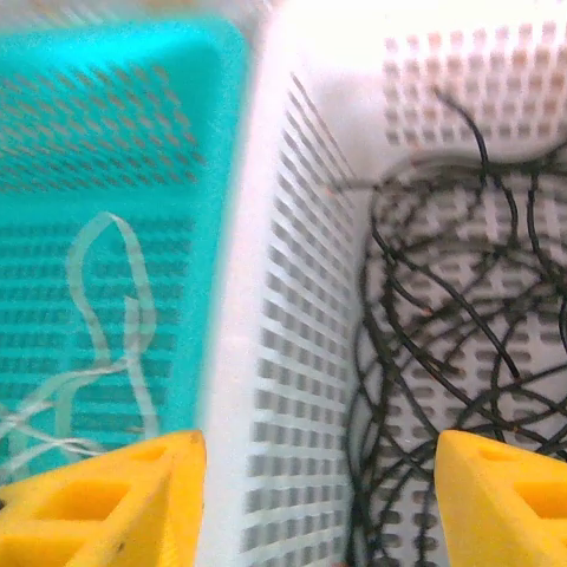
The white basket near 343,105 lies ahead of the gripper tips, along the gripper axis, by 0.182m.
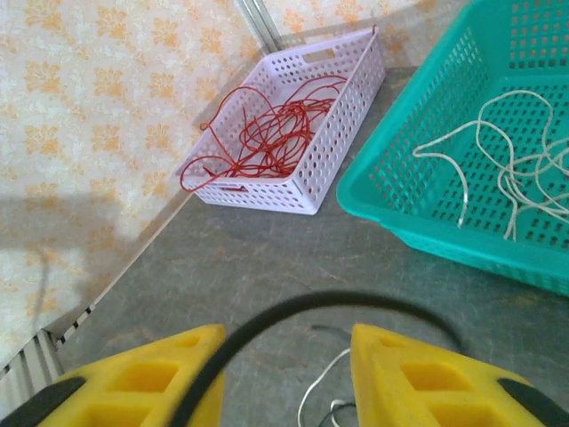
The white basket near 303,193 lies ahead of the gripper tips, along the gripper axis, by 0.332m.
